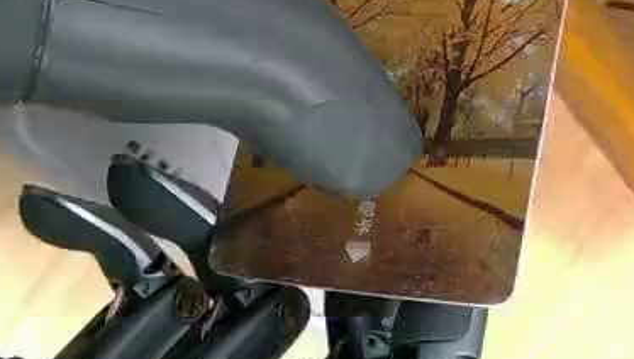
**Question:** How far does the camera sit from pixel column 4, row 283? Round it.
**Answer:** 20 cm

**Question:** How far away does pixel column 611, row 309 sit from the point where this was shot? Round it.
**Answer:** 30 cm

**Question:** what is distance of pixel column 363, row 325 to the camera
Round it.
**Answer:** 13 cm

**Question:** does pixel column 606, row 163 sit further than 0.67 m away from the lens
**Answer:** No

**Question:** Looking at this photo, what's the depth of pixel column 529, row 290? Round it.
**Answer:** 27 cm

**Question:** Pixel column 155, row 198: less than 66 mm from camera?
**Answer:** No

